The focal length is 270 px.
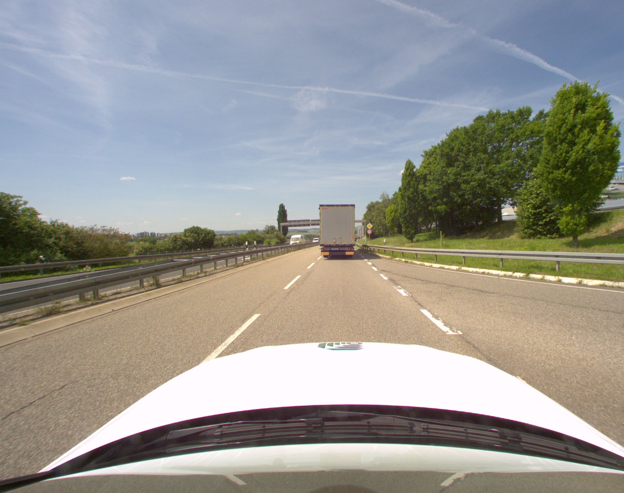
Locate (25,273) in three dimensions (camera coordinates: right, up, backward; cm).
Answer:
(-1770, -162, -1877)

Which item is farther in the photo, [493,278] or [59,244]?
[59,244]

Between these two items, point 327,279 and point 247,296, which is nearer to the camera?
point 247,296

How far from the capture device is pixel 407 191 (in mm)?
31128

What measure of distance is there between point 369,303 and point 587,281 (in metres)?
6.84

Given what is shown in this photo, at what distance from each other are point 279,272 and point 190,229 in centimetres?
5191

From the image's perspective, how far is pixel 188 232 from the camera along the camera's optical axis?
58.3 metres

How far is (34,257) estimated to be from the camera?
19561 millimetres

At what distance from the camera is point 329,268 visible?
14082 mm

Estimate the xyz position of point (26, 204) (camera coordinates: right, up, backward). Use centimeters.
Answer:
(-3257, 484, -3449)

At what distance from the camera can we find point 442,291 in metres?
7.47

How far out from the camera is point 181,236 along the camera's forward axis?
54.4m

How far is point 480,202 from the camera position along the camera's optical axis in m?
22.9

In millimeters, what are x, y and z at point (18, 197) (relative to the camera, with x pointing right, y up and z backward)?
(-32174, 5431, -33122)

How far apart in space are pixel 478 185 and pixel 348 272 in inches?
677

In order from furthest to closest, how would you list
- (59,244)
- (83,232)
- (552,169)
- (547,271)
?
(83,232)
(59,244)
(552,169)
(547,271)

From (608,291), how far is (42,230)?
1256 inches

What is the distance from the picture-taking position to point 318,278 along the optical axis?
10721 millimetres

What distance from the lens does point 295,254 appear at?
1125 inches

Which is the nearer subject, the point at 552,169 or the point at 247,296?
the point at 247,296

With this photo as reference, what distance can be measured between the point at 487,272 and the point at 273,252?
667 inches

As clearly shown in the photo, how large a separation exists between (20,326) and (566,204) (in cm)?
1869

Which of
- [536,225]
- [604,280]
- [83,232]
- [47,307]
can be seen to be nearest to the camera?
[47,307]
